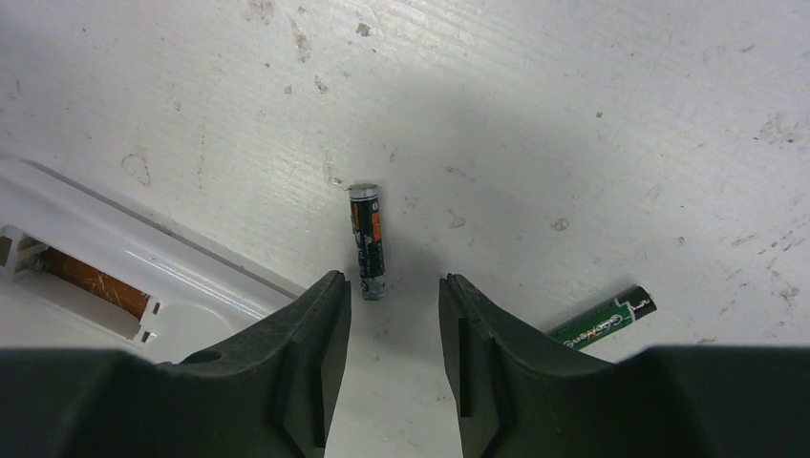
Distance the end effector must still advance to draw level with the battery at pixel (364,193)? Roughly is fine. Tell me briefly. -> Around 16 mm to go.
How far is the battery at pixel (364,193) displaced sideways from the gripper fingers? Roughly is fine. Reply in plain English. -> 10 mm to the left to line up with the battery at pixel (364,193).
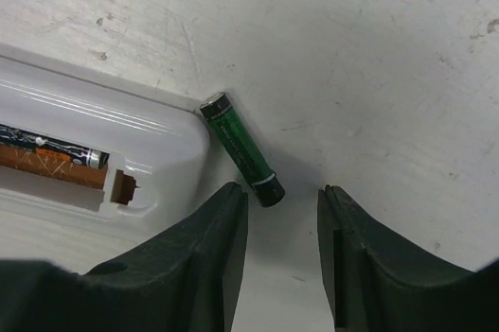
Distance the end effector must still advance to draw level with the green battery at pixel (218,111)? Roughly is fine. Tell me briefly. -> Around 10 mm to go.
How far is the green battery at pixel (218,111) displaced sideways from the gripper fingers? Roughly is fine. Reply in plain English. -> 20 mm to the left to line up with the green battery at pixel (218,111).
